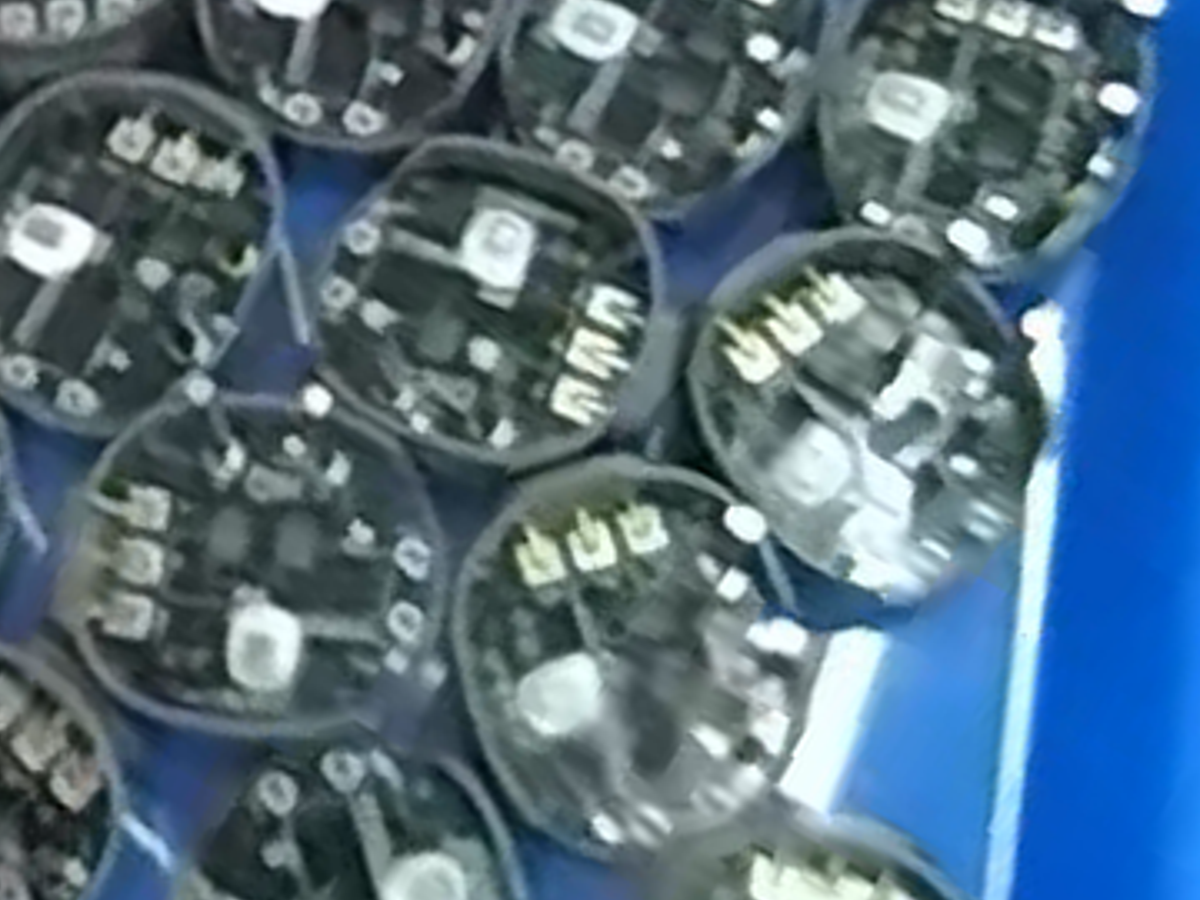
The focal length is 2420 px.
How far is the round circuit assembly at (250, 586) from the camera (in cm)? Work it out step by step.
Endpoints: (56, 565), (449, 565)
Physical size ≈ 3.0 cm
Apparent size = 449 − 56 = 393 px
Distance = focal length × physical size ÷ apparent size = 2420 × 3.0 ÷ 393 = 18.5 cm
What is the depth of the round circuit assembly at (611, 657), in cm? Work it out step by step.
Endpoints: (622, 454), (622, 859)
Physical size ≈ 3.0 cm
Apparent size = 859 − 454 = 405 px
Distance = focal length × physical size ÷ apparent size = 2420 × 3.0 ÷ 405 = 17.9 cm
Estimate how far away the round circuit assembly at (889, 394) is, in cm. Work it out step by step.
Endpoints: (752, 253), (992, 554)
Physical size ≈ 3.0 cm
Apparent size = √((992 − 752)² + (554 − 253)²) = 385 px
Distance = focal length × physical size ÷ apparent size = 2420 × 3.0 ÷ 385 = 18.9 cm
